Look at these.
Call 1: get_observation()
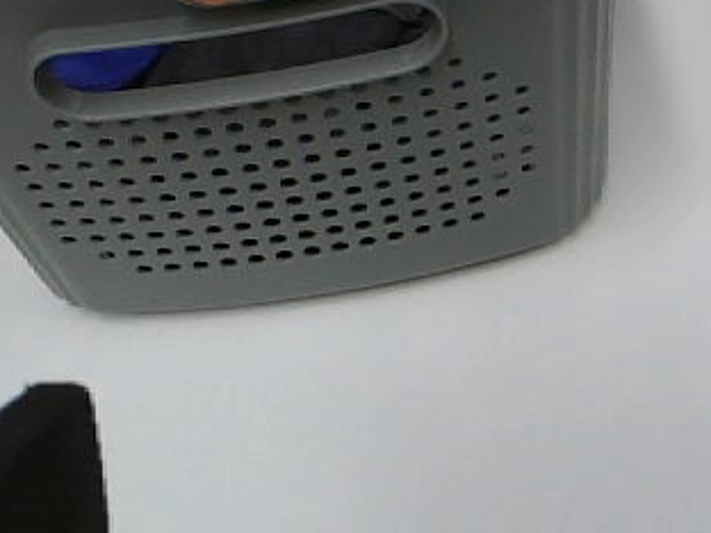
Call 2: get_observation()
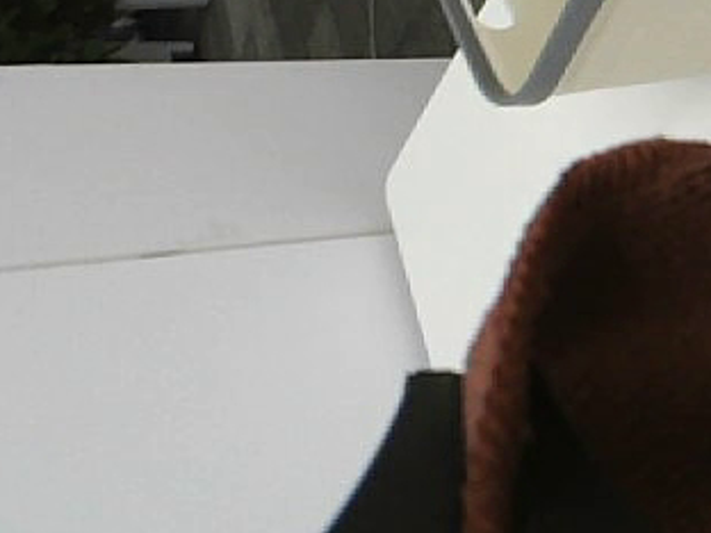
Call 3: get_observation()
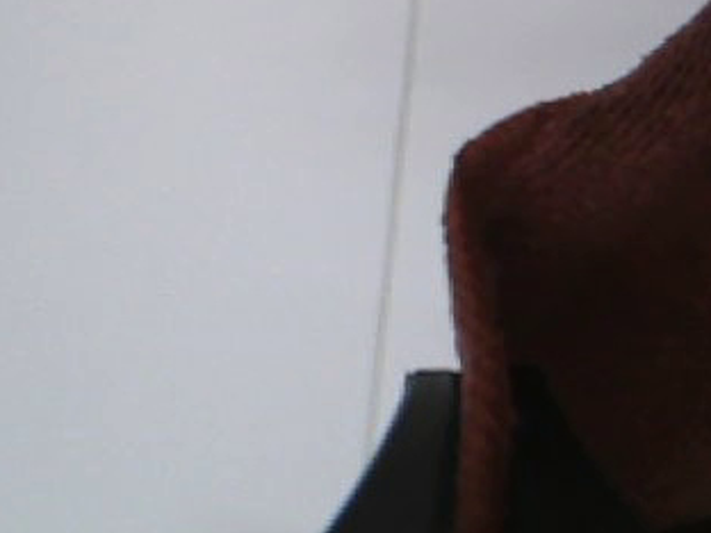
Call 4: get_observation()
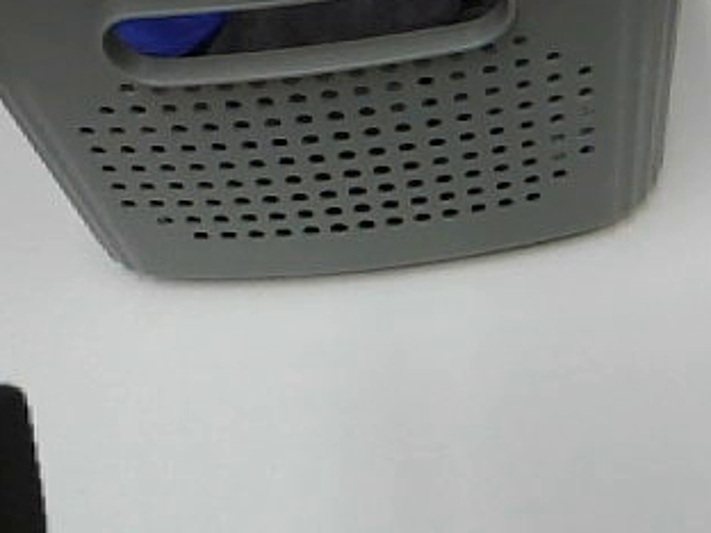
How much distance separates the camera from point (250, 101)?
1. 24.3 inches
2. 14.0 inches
2
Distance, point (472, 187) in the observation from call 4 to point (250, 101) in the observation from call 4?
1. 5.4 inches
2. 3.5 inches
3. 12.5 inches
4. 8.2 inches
2
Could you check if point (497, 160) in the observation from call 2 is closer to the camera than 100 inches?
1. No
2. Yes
2
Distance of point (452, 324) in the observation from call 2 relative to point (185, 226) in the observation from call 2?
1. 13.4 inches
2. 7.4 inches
1
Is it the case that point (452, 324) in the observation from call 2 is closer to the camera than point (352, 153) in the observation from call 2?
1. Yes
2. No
1
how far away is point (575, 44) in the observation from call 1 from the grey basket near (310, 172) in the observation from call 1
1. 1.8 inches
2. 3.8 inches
2
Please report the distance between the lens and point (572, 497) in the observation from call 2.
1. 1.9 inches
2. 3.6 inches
2
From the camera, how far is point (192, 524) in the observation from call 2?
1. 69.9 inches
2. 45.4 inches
2
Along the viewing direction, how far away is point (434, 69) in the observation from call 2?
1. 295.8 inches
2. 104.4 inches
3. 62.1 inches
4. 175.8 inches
3
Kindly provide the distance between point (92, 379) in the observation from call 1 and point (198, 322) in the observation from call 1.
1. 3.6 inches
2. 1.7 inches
2
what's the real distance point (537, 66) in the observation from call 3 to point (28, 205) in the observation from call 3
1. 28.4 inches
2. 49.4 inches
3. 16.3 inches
3
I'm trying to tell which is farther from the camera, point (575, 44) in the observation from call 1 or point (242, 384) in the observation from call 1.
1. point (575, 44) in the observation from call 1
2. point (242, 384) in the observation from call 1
2
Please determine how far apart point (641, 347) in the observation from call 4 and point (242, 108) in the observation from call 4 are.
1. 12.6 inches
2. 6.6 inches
2
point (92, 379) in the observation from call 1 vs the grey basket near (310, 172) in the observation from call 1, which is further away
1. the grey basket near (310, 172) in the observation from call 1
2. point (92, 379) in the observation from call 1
2
